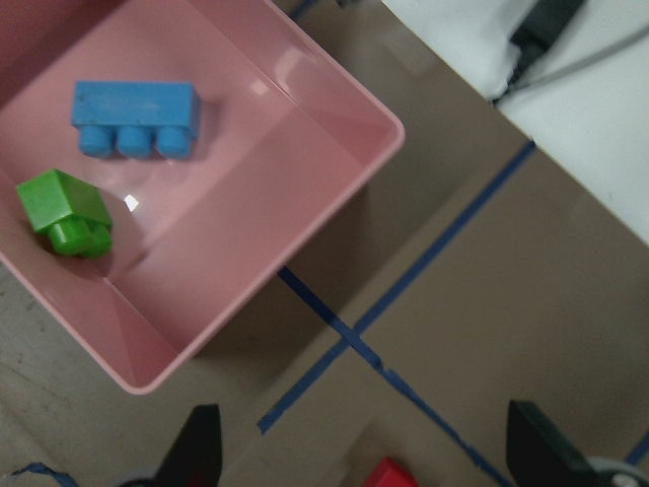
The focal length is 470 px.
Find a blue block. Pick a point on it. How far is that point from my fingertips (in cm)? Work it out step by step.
Where the fingertips would meet: at (361, 413), depth ≈ 16.0 cm
Blue block: at (129, 116), depth ≈ 37.4 cm
Forward = object depth − fingertip depth = 37.4 − 16.0 = 21.4 cm
Right of the fingertips ≈ -16.8 cm
Down from the fingertips ≈ -15.9 cm
Straight-line distance = √(forward² + right² + down²) = √(21.4² + (-16.8)² + (-15.9)²) = 31.5 cm
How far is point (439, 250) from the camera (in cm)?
39.8
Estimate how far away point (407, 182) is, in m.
0.406
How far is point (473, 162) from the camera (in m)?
0.408
